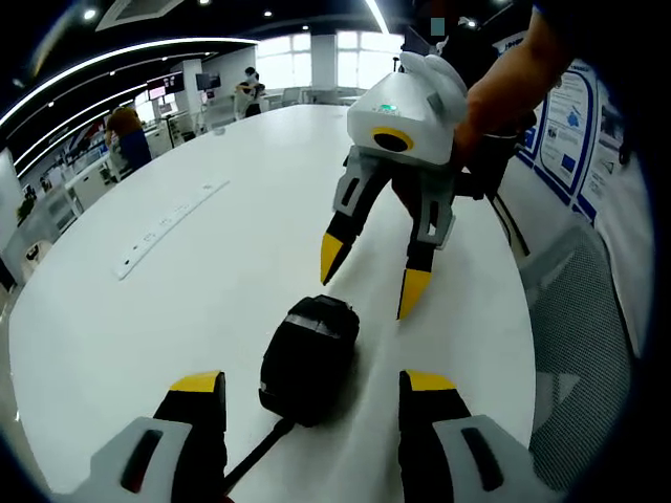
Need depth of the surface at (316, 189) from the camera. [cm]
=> 39.0cm
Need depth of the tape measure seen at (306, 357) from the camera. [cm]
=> 10.6cm
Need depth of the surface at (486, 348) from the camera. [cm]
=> 18.0cm
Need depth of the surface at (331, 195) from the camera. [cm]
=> 37.5cm
